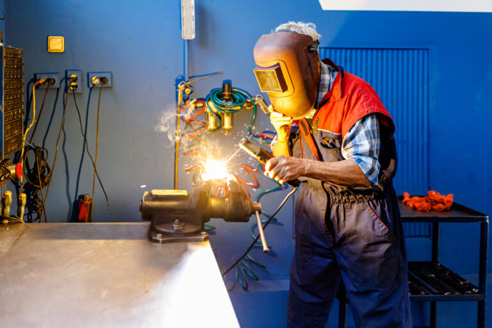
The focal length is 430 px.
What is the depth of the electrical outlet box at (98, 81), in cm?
252.5
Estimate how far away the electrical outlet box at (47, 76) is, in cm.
249.2
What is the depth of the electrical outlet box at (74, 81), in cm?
251.0
